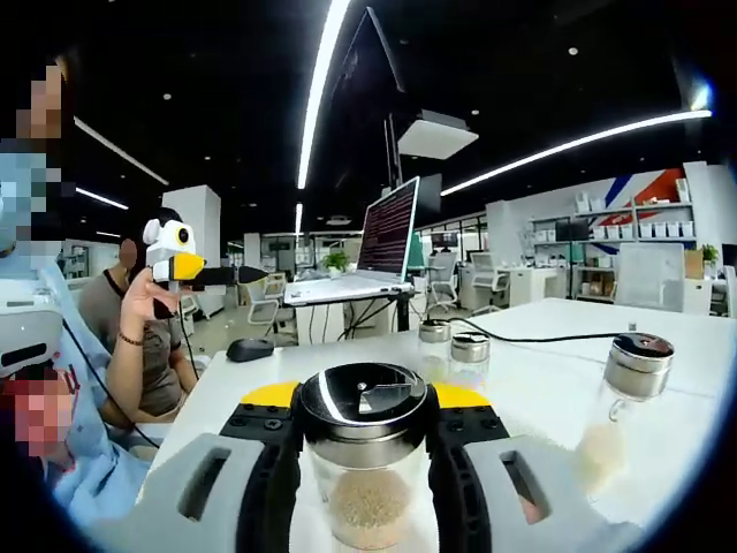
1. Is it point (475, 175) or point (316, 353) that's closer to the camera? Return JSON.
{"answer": "point (316, 353)"}
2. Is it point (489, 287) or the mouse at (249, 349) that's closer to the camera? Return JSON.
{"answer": "mouse at (249, 349)"}
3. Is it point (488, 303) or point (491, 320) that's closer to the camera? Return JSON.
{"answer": "point (491, 320)"}
